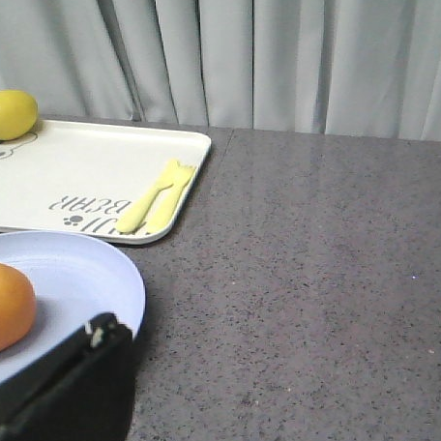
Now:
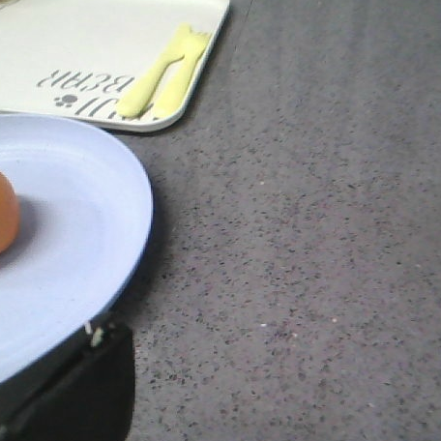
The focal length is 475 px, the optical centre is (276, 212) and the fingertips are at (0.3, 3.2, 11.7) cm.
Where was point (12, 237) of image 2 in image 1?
[27, 329]
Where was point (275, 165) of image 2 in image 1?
[244, 269]
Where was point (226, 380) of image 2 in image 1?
[200, 439]
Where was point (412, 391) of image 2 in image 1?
out of view
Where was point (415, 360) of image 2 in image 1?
[352, 418]
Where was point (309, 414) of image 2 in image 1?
out of view
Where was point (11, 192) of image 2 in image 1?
[32, 291]
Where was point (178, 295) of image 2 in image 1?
[162, 373]
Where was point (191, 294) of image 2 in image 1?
[172, 372]
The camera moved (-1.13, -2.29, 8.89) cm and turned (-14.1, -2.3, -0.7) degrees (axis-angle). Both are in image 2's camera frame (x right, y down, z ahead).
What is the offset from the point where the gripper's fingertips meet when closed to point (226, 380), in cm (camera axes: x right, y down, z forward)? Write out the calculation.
Match in image 1: (200, 439)
Lens distortion: small
Corrected for the turn = (200, 439) rotated by (14.1, 2.3, 0.7) degrees = (223, 307)
Shift in y = 307 - 380 = -73 px
Pixels from centre = 307 - 212 = 95 px
Depth = (focal length * move down - pixels from centre * move ahead) / shift = (475 * (-2.29) - 95 * 8.89) / (-73) = (-1087.75 - 844.55) / (-73) = -1932.3 / (-73) = 26.5 cm
Right of the camera = (x - centre x) * depth / focal length = (226 - 276) * 26.5 / 475 = -2.8 cm
Down from the camera = (y - centre y) * depth / focal length = (380 - 212) * 26.5 / 475 = 9.4 cm
From the fingertips = (right, down, depth) - fingertips = (-2.8, 9.4, 26.5) - (0.3, 3.2, 11.7) = (-3.1, 6.2, 14.8) cm
Would the fingertips close on that exact spot? no
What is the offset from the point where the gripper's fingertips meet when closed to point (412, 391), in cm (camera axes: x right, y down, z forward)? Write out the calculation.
Match in image 1: out of view, so can't triangulate
Depth by eye: about 25.5 cm
Right of the camera = (x - centre x) * depth / focal length = (412 - 276) * 25.5 / 475 = 7.3 cm
Down from the camera = (y - centre y) * depth / focal length = (391 - 212) * 25.5 / 475 = 9.6 cm
From the fingertips = (right, down, depth) - fingertips = (7.3, 9.6, 25.5) - (0.3, 3.2, 11.7) = (7.0, 6.4, 13.8) cm
Would the fingertips close on that exact spot? no
